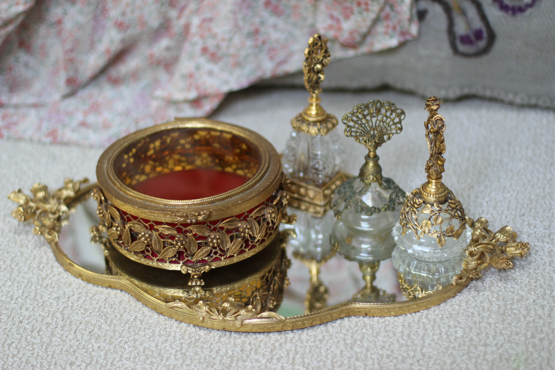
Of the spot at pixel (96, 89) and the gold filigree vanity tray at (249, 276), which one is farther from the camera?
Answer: the spot at pixel (96, 89)
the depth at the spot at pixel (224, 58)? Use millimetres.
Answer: 1023 millimetres
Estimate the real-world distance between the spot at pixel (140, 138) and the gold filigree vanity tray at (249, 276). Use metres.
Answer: 0.17 metres
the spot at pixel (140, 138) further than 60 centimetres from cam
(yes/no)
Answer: yes
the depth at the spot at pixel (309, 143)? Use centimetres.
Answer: 81 centimetres
